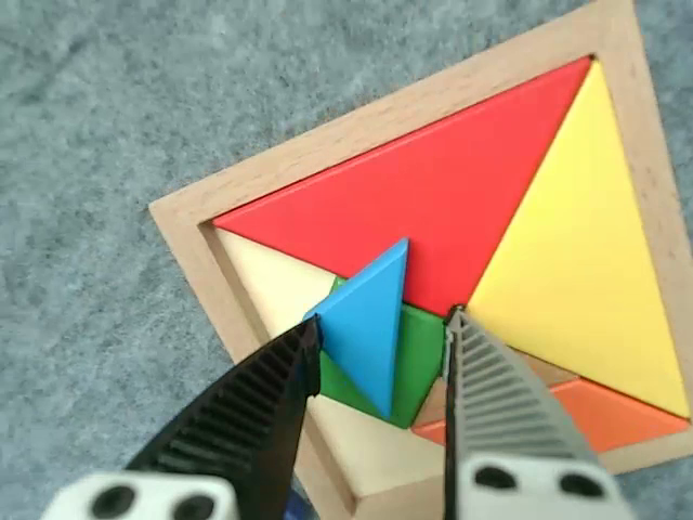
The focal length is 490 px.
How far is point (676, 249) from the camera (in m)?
0.12
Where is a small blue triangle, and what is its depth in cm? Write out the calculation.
Location: (360, 314)
Edge pixels: (319, 320), (398, 328)
Size in the image = √((398 - 319)² + (328 - 320)²) = 79 px
True size ≈ 2.0 cm
Distance = focal length · true size / size in the image = 490 · 2.0 / 79 = 12.4 cm
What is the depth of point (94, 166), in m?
0.13
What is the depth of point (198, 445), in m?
0.09
